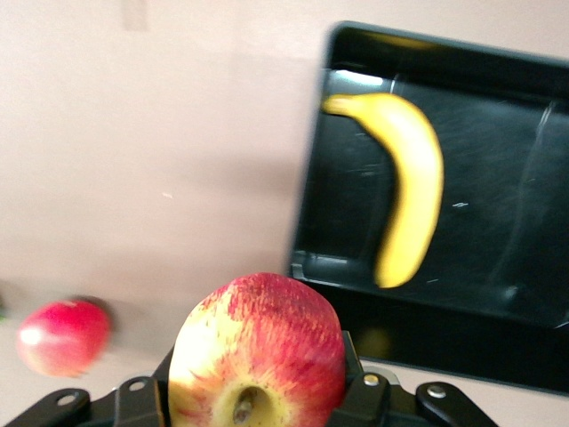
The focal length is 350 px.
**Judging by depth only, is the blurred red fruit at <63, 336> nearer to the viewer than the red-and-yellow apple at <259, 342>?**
no

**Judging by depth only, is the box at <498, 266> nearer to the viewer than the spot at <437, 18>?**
no

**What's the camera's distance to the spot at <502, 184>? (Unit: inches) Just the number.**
13.0

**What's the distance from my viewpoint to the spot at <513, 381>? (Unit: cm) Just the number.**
28.2

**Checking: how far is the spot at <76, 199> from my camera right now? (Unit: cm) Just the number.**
36.2

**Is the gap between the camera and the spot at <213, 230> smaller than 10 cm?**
no

